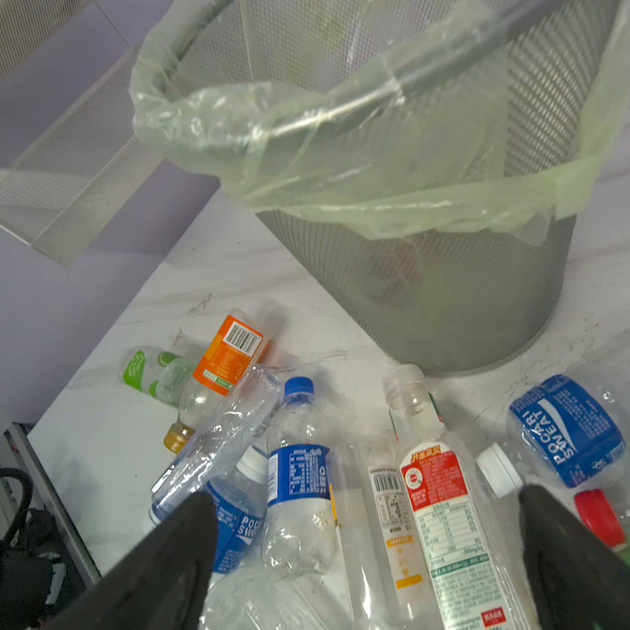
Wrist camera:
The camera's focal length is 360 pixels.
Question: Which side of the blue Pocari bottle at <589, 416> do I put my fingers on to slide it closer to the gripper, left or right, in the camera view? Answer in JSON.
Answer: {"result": "right"}

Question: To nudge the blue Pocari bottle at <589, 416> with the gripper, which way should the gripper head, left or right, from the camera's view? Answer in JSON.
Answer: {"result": "right"}

